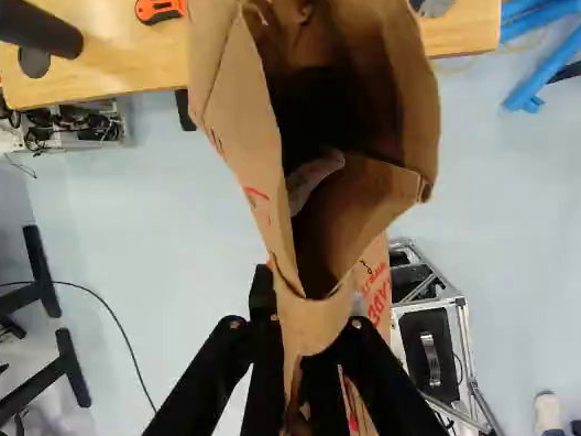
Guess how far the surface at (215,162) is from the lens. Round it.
1.3 m
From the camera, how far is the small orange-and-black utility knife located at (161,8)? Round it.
0.5 m
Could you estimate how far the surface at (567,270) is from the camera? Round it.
1.2 m
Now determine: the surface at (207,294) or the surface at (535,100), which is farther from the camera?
The surface at (207,294)
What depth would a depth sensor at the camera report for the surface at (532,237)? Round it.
1.2 m
